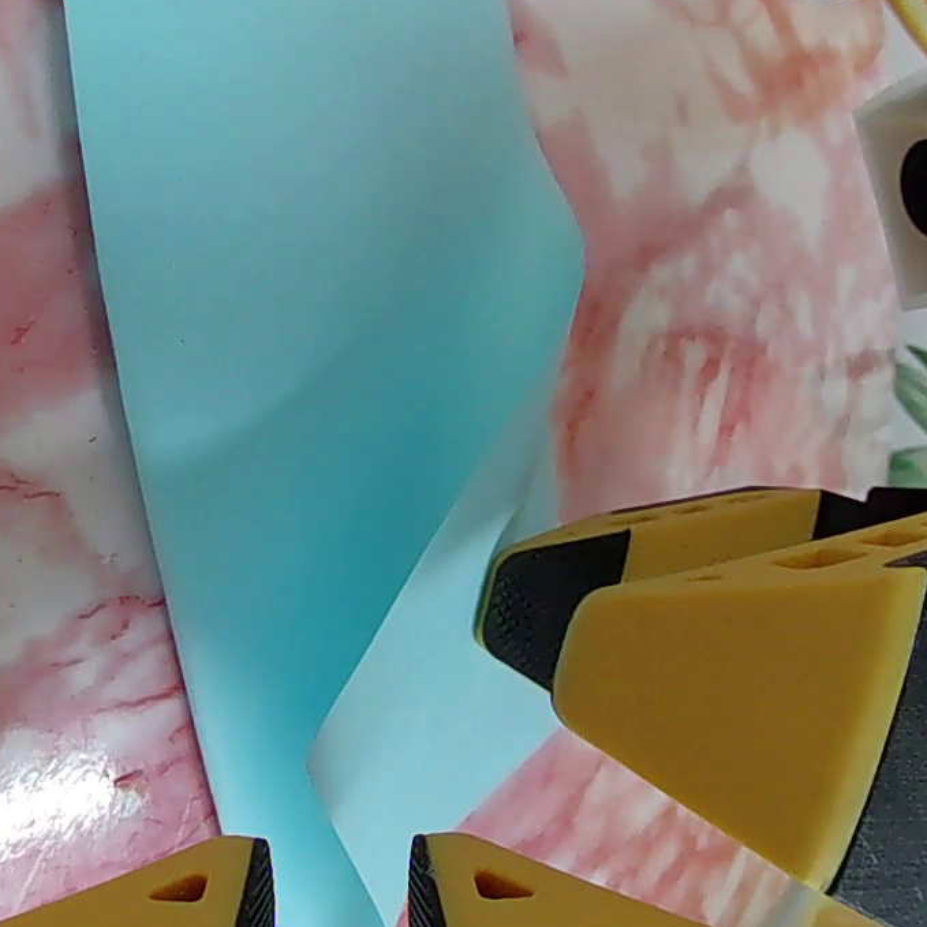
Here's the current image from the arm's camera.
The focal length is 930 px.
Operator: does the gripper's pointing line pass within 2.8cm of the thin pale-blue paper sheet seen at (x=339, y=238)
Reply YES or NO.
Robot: NO
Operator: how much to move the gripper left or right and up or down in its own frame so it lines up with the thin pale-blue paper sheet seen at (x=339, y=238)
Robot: right 0.9cm, up 4.5cm
